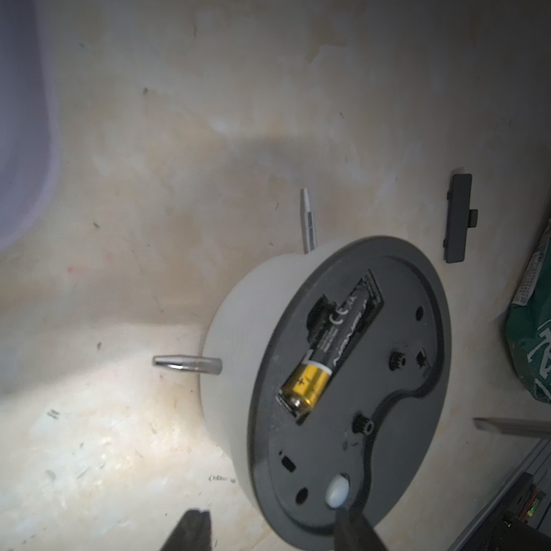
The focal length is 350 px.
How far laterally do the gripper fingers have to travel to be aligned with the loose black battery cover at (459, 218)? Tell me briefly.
Estimate: 5.5 inches to the right.
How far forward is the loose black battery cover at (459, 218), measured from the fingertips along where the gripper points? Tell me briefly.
Around 7.3 inches forward.
